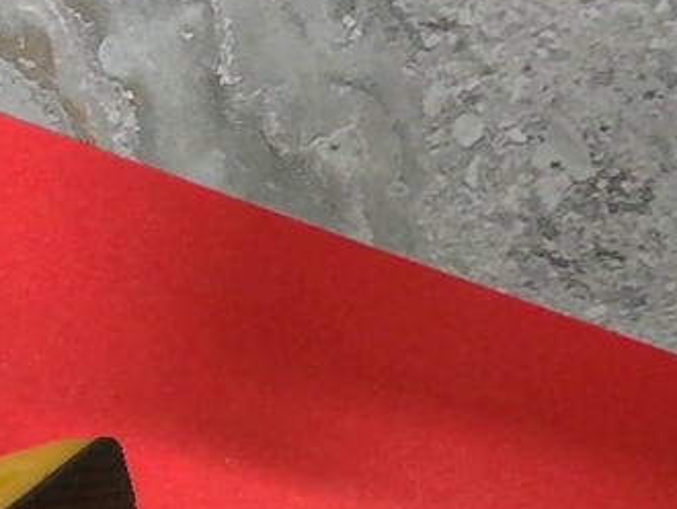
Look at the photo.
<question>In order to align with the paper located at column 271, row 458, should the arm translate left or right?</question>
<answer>Left</answer>
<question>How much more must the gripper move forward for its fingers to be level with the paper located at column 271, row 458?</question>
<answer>13 millimeters</answer>
